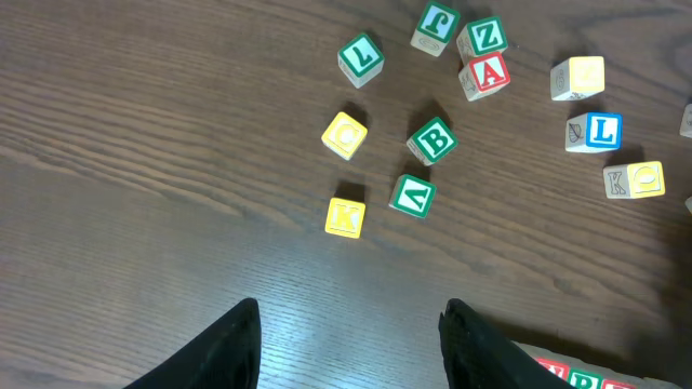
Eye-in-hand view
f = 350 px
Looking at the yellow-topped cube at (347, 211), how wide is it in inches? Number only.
1.2

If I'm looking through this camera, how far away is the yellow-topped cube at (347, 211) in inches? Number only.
11.8

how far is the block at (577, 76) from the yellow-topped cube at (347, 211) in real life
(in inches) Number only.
9.1

